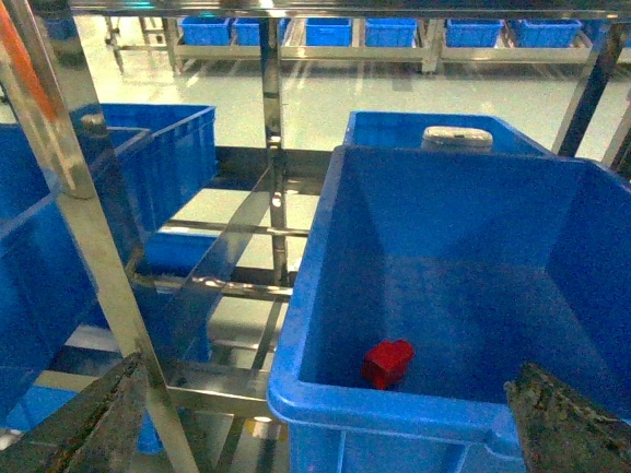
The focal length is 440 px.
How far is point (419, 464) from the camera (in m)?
0.251
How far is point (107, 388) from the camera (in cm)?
8.3
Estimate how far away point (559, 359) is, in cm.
51.4
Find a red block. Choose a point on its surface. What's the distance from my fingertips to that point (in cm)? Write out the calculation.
Where the fingertips would meet: pixel (326, 369), depth ~ 10.1 cm
Red block: pixel (387, 363), depth ~ 45.0 cm
Ahead = object depth - fingertip depth = 45.0 - 10.1 = 34.9 cm
Right of the fingertips ~ 9.4 cm
Down from the fingertips ~ 7.3 cm
Distance = sqrt(ahead**2 + right**2 + down**2) = sqrt(34.9**2 + 9.4**2 + 7.3**2) = 36.9 cm
